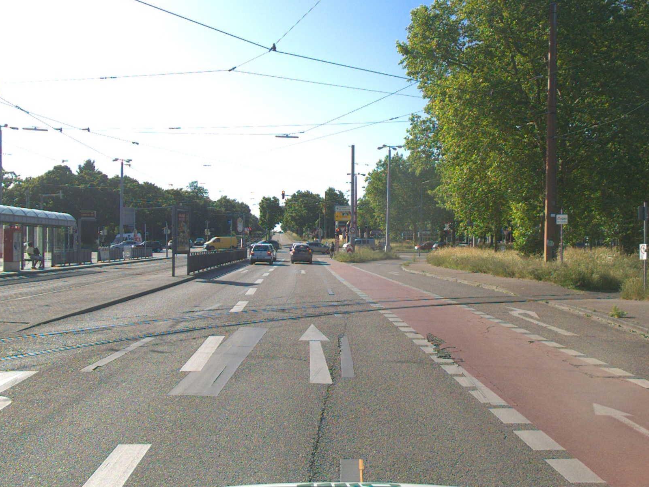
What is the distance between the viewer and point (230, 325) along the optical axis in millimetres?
11665

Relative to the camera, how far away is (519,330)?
11597 millimetres

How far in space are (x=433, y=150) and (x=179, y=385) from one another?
3129cm

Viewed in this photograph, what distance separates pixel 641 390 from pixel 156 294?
15.0 m

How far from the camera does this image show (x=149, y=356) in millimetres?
8616

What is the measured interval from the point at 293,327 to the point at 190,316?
8.43ft

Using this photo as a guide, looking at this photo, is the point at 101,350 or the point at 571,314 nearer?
the point at 101,350

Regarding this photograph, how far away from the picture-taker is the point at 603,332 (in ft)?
38.2

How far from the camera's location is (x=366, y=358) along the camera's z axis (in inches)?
339

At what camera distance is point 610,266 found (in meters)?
22.9

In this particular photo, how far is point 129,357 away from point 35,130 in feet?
130

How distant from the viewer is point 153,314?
44.3 feet

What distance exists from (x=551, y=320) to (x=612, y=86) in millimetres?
19928

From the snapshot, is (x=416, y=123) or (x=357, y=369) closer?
(x=357, y=369)

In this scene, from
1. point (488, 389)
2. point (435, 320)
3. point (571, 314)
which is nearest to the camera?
point (488, 389)

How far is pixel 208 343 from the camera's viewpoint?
31.6 ft

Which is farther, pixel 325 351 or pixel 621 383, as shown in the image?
pixel 325 351

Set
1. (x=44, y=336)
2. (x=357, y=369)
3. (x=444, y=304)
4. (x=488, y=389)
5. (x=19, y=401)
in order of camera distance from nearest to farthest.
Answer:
(x=19, y=401) → (x=488, y=389) → (x=357, y=369) → (x=44, y=336) → (x=444, y=304)

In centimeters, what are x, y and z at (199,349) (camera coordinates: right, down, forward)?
(-176, 141, 916)

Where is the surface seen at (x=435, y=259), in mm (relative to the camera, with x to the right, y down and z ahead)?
(7494, 1055, 44362)

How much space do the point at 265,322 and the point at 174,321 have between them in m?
1.71

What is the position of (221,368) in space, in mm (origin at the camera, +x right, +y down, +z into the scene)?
(-1232, 1422, 7799)

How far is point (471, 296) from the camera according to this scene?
62.3 feet
